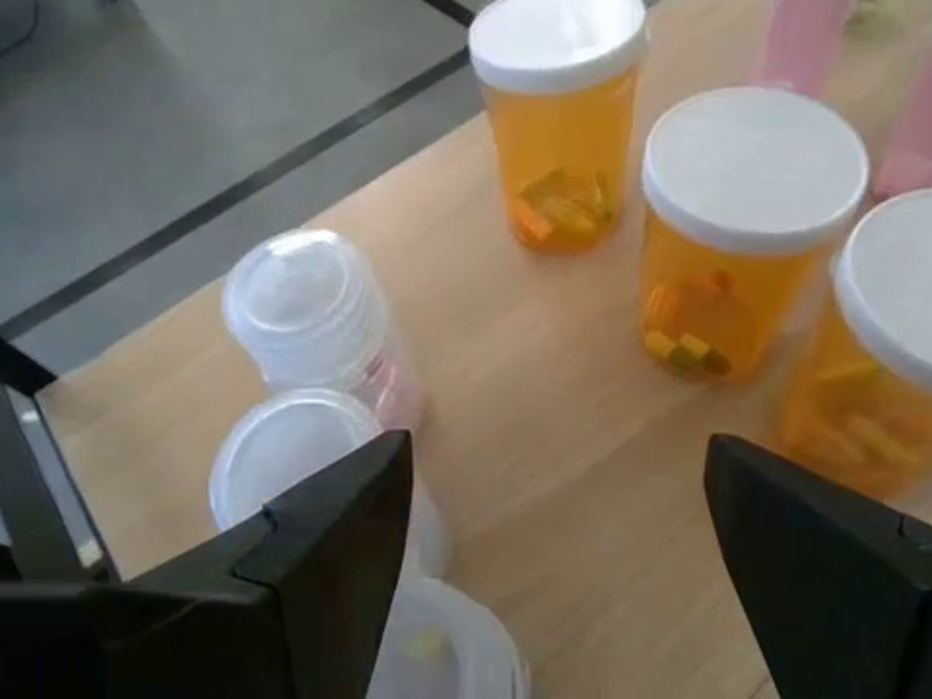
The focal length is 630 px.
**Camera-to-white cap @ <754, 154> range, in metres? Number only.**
0.130

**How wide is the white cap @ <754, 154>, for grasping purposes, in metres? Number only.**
0.045

